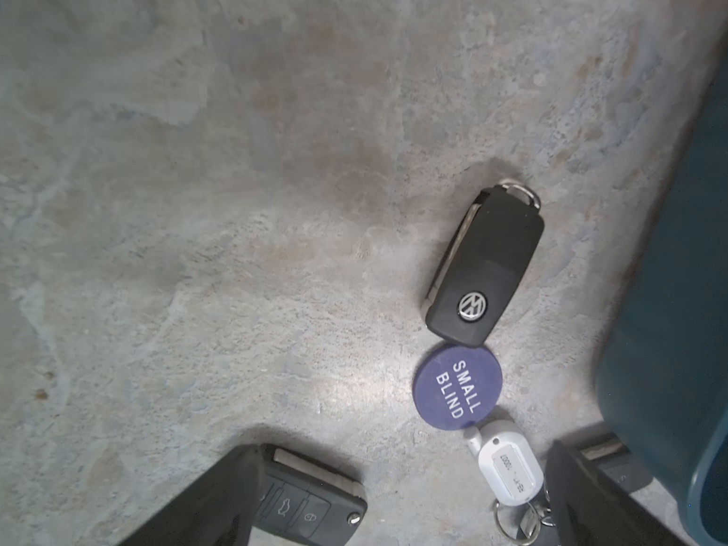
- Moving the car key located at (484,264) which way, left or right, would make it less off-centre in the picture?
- Left.
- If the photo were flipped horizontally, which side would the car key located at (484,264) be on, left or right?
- Left.
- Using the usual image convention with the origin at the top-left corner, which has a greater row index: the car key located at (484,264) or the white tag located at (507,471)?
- The white tag.
